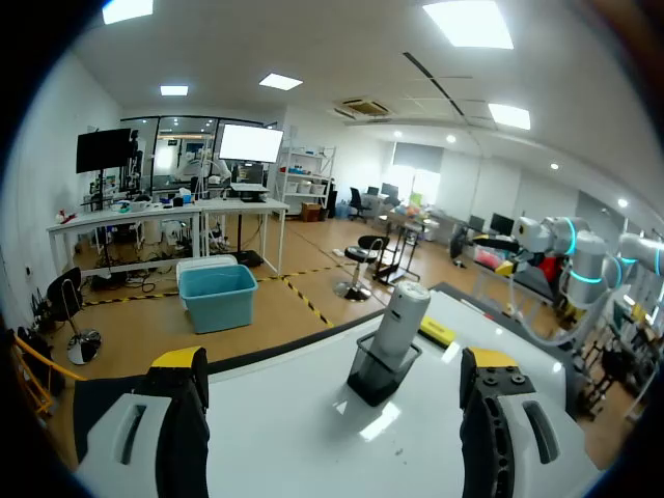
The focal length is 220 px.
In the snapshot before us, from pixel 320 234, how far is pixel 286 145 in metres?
2.301

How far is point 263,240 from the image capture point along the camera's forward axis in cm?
241.3

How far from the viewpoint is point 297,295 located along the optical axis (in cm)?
197.8

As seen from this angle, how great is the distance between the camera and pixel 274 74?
2.336 m

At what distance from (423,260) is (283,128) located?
402.0cm

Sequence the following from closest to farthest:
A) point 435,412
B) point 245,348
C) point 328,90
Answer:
point 435,412 < point 245,348 < point 328,90

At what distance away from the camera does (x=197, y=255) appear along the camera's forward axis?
159.0cm

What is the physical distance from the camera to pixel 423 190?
517.1 cm

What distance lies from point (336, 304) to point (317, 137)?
4.267 meters

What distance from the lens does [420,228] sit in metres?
2.071

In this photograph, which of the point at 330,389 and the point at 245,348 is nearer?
the point at 330,389

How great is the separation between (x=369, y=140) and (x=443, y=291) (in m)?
5.801

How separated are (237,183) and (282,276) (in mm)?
1088

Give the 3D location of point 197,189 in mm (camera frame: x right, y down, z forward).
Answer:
(-1727, -834, 2235)

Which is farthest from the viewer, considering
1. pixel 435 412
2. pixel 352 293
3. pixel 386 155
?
pixel 386 155

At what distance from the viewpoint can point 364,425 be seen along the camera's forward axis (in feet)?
0.823

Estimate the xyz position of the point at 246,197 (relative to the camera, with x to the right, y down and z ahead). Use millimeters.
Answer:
(-908, -591, 2015)

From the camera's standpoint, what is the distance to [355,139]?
17.076ft

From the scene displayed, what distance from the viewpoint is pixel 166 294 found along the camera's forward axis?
148.3cm

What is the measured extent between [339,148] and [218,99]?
3.276 m

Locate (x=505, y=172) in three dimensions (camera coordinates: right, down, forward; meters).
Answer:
(3.742, -1.863, 3.544)

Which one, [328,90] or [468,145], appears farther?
[468,145]

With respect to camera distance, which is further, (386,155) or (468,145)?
(386,155)
